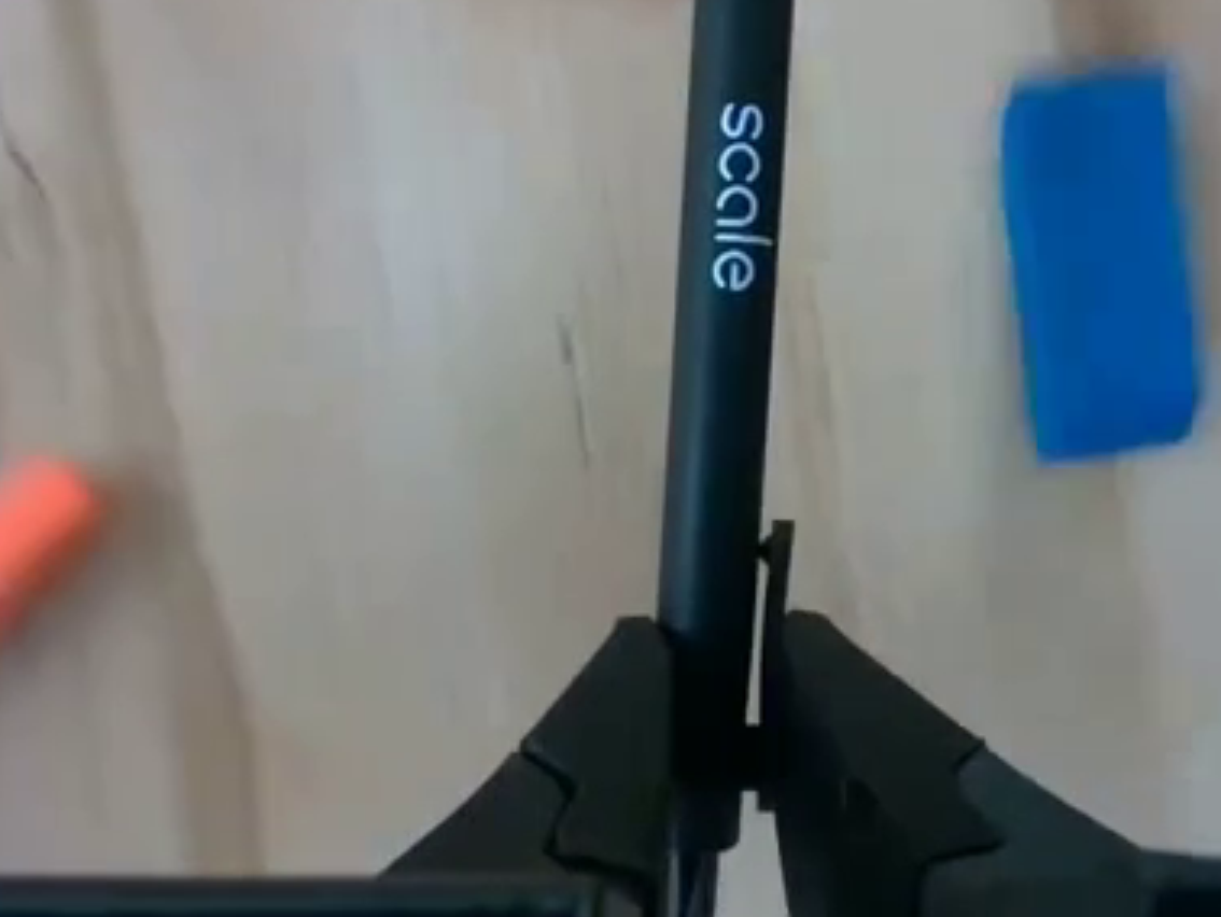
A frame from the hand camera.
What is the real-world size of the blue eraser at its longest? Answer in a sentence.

The object referred to as the blue eraser is roughly 5.1 centimetres long.

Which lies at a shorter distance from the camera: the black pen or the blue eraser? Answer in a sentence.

Between the black pen and the blue eraser, the lens is nearest to the black pen.

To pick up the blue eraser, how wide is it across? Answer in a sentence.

The real width of the blue eraser is roughly 2.5 centimetres.

